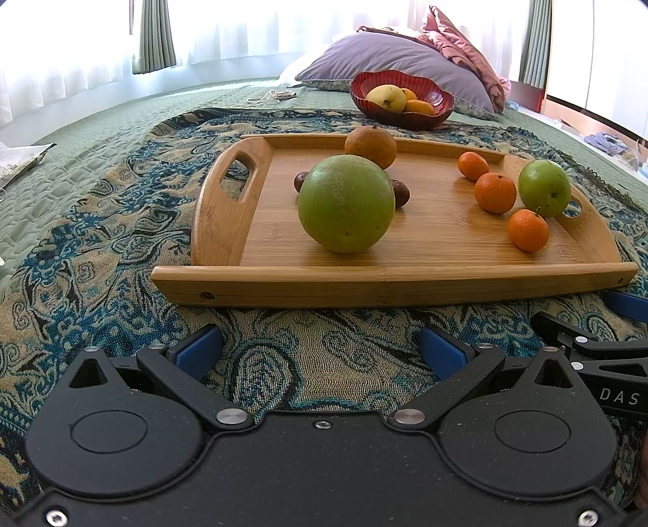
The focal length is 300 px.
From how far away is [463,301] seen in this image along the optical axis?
15.7 cm

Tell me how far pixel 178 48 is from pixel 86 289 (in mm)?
1768

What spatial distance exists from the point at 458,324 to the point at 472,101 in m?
0.888

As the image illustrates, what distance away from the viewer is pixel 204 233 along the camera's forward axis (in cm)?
16.6

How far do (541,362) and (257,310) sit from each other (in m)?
0.134

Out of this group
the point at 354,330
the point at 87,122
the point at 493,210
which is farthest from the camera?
the point at 87,122

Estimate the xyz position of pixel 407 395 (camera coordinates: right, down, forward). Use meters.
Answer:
(0.037, 0.061, 0.118)

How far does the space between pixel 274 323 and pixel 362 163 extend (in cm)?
10.0

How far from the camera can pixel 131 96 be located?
1.270 metres

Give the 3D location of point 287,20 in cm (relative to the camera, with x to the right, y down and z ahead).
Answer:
(-18.6, -124.1, 124.1)

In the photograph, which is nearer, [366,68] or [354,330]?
[354,330]

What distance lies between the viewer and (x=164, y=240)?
0.659 feet

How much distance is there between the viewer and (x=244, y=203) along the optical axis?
0.720 feet

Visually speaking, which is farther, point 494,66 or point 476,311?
point 494,66

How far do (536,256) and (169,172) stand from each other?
373 millimetres

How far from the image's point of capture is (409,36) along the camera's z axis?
912 millimetres

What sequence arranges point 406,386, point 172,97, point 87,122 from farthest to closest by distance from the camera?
point 172,97 → point 87,122 → point 406,386

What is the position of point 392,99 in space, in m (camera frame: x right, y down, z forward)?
(0.126, -0.280, 0.485)

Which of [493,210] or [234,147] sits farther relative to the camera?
[234,147]

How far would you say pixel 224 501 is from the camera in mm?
36

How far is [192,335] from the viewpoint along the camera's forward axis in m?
0.115

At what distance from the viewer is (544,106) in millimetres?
1279

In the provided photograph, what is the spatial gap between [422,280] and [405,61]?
951mm
